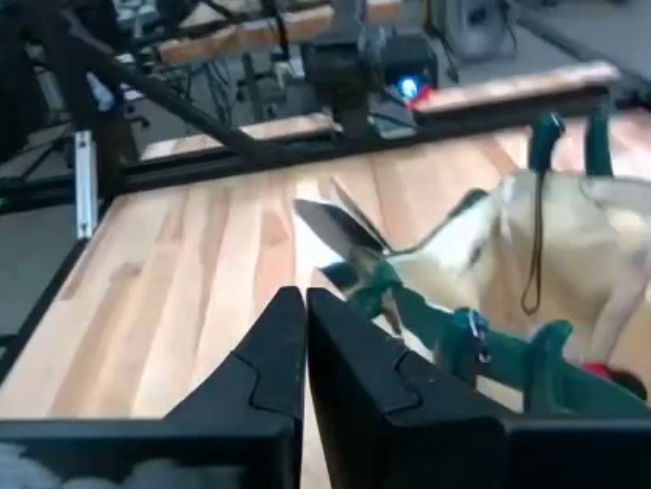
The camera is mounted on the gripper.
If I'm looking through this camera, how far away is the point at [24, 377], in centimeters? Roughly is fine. About 44 cm from the camera.
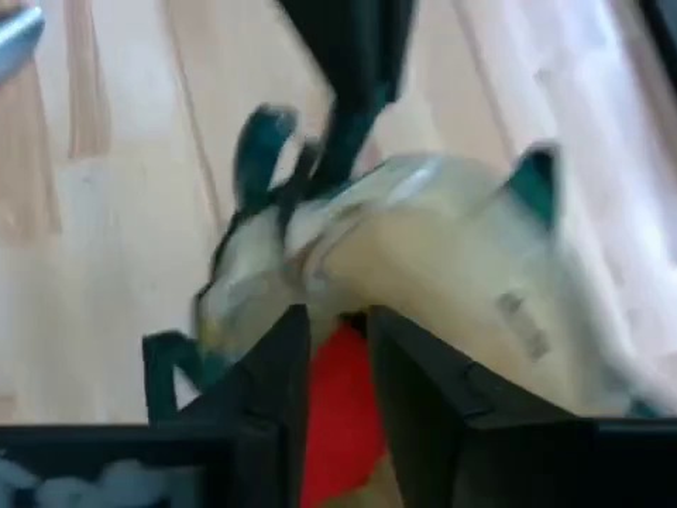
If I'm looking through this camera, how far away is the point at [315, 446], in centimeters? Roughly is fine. About 22 cm from the camera.
